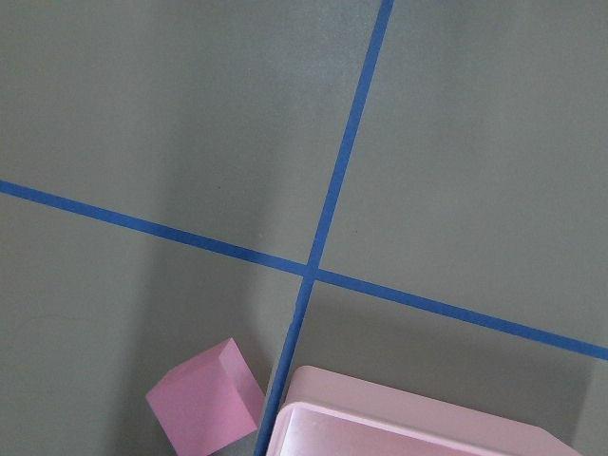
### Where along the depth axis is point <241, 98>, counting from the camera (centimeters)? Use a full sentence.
Point <241, 98> appears at a camera distance of 37.0 centimeters.

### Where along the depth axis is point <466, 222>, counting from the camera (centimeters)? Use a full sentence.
Point <466, 222> appears at a camera distance of 37.1 centimeters.

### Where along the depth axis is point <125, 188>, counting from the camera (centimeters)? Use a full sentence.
Point <125, 188> appears at a camera distance of 37.3 centimeters.

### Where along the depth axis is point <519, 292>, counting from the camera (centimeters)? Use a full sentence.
Point <519, 292> appears at a camera distance of 37.3 centimeters.

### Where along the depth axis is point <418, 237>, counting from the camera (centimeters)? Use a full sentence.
Point <418, 237> appears at a camera distance of 37.2 centimeters.

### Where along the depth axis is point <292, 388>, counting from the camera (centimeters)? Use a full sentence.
Point <292, 388> appears at a camera distance of 31.9 centimeters.

